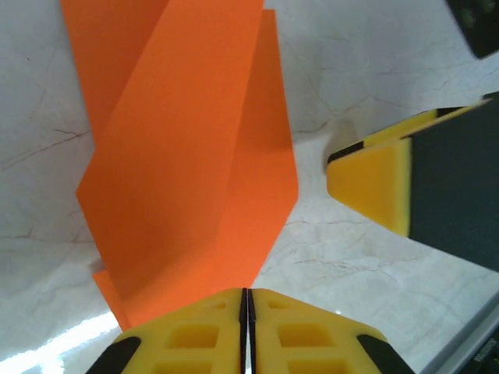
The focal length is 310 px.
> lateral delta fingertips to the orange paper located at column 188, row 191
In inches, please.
0.8 inches to the left, roughly.
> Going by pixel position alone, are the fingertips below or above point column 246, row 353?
In the frame, the fingertips are above point column 246, row 353.
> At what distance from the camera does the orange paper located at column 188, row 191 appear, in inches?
It's 4.3 inches away.
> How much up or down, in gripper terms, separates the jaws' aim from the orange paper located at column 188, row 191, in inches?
Shift 0.9 inches up to line up.
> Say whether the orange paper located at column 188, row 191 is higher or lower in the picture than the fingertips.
The orange paper located at column 188, row 191 is higher in the picture.
